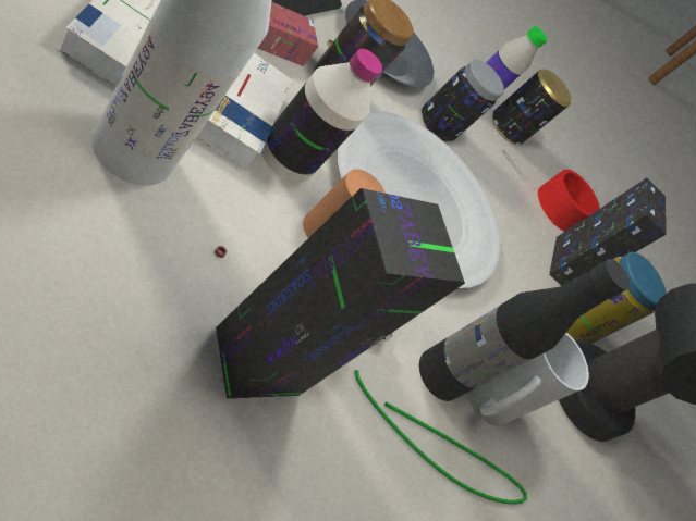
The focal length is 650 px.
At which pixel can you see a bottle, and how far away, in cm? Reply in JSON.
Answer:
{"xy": [321, 116], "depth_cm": 64.4}

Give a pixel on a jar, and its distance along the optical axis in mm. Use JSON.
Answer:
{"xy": [462, 100], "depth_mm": 887}

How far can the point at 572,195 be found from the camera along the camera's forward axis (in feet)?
3.51

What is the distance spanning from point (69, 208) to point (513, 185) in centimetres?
67.5

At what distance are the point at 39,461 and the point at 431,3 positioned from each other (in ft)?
3.28

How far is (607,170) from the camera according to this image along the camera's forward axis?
4.138 feet

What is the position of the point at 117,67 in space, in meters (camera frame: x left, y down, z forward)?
(0.217, -0.181, 0.623)

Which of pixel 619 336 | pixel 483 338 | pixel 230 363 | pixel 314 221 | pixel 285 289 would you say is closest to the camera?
pixel 285 289

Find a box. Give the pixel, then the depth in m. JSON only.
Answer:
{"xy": [338, 295], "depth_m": 0.430}

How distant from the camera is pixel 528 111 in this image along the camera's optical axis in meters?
1.02

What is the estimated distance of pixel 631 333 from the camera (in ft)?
3.25

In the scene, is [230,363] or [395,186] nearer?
[230,363]

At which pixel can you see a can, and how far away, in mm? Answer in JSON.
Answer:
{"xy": [532, 107], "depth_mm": 1016}

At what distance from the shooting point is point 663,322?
73.0 cm

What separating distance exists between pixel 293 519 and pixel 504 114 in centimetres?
75.2

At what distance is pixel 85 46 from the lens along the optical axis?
612mm

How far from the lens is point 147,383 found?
50.8 cm

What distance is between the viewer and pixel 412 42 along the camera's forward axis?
1.01 meters

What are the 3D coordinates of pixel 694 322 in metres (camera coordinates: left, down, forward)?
(-0.376, 0.067, 0.692)

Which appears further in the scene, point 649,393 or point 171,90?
point 649,393

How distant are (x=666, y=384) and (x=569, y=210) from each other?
1.180 ft
